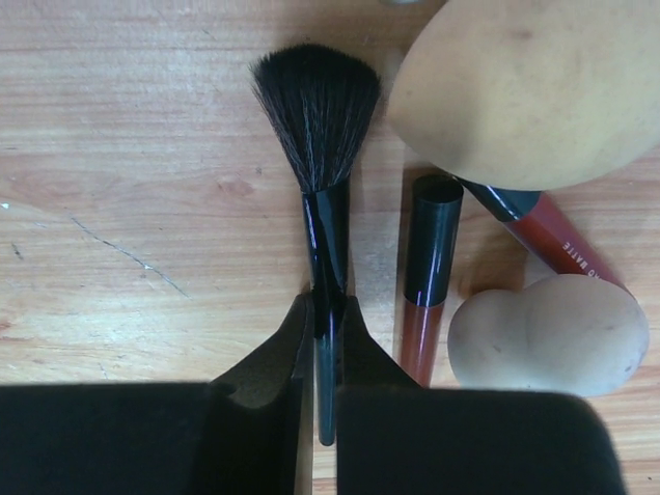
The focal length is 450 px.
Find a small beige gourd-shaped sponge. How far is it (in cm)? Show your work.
Location: (547, 334)
Opposite edges: (451, 325), (647, 341)
Apparent size = √((647 − 451)² + (341 − 325)²) = 197 px
True size ≈ 5.1 cm
Distance from the camera = focal length × true size / apparent size = 450 × 5.1 / 197 = 11.6 cm
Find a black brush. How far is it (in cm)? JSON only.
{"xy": [318, 114], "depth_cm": 9.6}
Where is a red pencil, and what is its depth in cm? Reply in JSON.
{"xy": [557, 241], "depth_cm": 12.1}
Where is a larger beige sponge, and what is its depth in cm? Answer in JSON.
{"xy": [555, 83], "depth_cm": 6.1}
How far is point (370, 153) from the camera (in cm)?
11.5
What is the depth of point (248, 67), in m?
0.099
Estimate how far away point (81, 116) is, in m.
0.105
